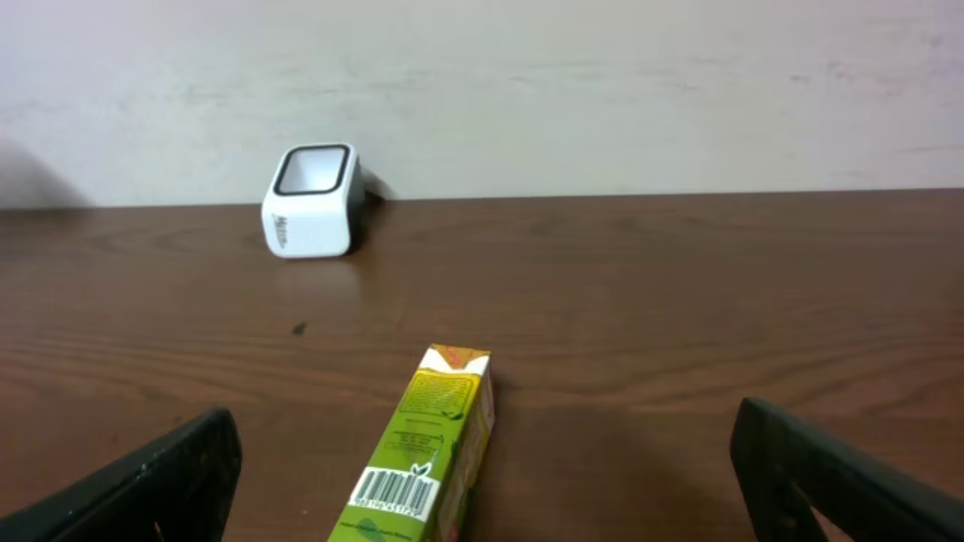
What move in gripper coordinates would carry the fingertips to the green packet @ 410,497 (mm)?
Left 28 mm, then down 99 mm, then forward 72 mm
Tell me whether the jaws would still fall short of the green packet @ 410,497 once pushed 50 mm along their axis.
Yes
